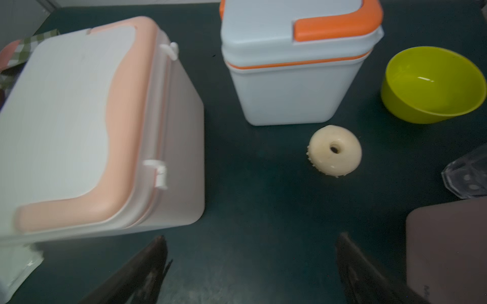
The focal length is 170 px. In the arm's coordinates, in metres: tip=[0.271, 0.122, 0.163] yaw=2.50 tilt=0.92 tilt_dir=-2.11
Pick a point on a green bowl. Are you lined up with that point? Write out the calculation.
Green bowl: pixel (433, 84)
Going straight down, the gripper lands at: (262, 241)
Error right in the image ≈ 0.278 m
Error up in the image ≈ 0.210 m
Image right, in the arm's axes = (cos(yaw), sin(yaw)) = (cos(2.50), sin(2.50)) = (-0.801, 0.598)
Image up, in the arm's axes = (-sin(yaw), cos(yaw)) = (-0.598, -0.801)
Move = error right × image right + error up × image up = 0.278 × (-0.801, 0.598) + 0.210 × (-0.598, -0.801) = (-0.348, -0.002) m
Target = tip + move = (0.271, 0.122) + (-0.348, -0.002) = (-0.077, 0.120) m
Distance to move = √((-0.348)² + (-0.002)²) = 0.348 m
Lined up (within 0.02 m)? 0.348 ≥ 0.02, so no
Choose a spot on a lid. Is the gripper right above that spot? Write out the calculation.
Lid: pixel (271, 31)
Going straight down, the gripper lands at: (262, 241)
Error right in the image ≈ 0.022 m
Error up in the image ≈ 0.170 m
Image right, in the arm's axes = (cos(yaw), sin(yaw)) = (cos(2.50), sin(2.50)) = (-0.801, 0.598)
Image up, in the arm's axes = (-sin(yaw), cos(yaw)) = (-0.598, -0.801)
Move = error right × image right + error up × image up = 0.022 × (-0.801, 0.598) + 0.170 × (-0.598, -0.801) = (-0.119, -0.123) m
Target = tip + move = (0.271, 0.122) + (-0.119, -0.123) = (0.152, -0.001) m
Distance to move = √((-0.119)² + (-0.123)²) = 0.171 m
Lined up (within 0.02 m)? 0.171 ≥ 0.02, so no
